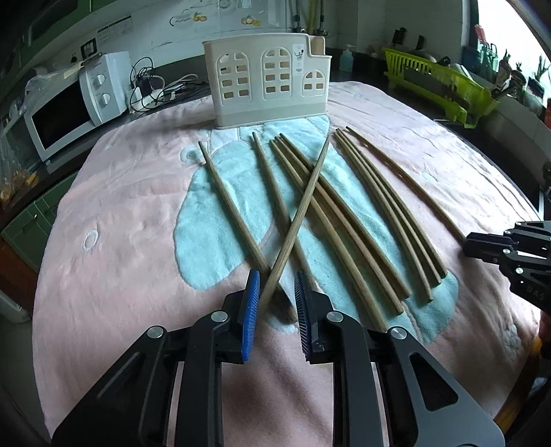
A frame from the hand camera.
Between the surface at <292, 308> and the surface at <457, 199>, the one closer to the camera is the surface at <292, 308>.
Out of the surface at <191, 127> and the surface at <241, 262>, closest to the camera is the surface at <241, 262>.
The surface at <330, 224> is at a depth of 163 mm.
